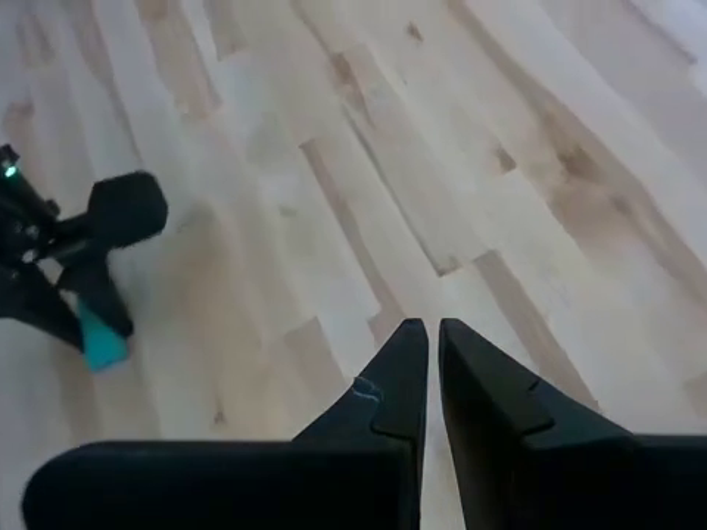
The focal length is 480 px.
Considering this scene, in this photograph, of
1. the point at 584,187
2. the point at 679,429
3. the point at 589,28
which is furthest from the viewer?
the point at 589,28

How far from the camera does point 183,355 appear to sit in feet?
1.192

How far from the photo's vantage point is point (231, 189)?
1.302 ft

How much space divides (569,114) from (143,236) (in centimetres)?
30.8

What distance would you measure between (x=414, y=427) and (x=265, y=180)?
0.348m

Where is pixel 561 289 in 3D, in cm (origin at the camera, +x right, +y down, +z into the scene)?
(13.3, 1.5, 29.5)

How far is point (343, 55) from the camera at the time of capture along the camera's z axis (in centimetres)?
40.6

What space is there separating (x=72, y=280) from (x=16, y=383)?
0.124m

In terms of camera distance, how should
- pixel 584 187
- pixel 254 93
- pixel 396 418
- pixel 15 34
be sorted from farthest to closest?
pixel 15 34, pixel 254 93, pixel 584 187, pixel 396 418

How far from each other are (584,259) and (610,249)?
1.8cm

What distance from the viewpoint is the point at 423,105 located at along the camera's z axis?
1.205 feet

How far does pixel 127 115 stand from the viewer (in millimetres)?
459

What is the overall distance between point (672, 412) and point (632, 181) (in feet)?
0.483

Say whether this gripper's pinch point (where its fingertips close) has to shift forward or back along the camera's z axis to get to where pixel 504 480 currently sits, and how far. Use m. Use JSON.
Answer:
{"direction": "back", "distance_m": 0.044}

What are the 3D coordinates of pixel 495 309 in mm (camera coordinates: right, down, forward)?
(93, 29, 304)

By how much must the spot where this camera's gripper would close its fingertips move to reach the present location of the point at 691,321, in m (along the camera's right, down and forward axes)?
(0.181, 0.016, 0.159)

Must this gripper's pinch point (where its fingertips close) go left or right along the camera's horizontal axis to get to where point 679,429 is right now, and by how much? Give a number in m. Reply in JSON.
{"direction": "right", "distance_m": 0.164}

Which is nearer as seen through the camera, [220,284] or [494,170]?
[494,170]

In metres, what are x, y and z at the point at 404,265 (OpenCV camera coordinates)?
(0.036, 0.000, 0.333)

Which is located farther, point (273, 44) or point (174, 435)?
point (273, 44)

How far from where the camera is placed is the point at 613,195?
0.303m

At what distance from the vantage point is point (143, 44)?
484 millimetres

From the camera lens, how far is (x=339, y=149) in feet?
1.240

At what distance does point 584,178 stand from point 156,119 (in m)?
0.366

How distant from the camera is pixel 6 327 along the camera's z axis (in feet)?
1.380

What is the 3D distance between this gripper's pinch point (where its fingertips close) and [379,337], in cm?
21.7

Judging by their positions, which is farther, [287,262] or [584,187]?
[287,262]
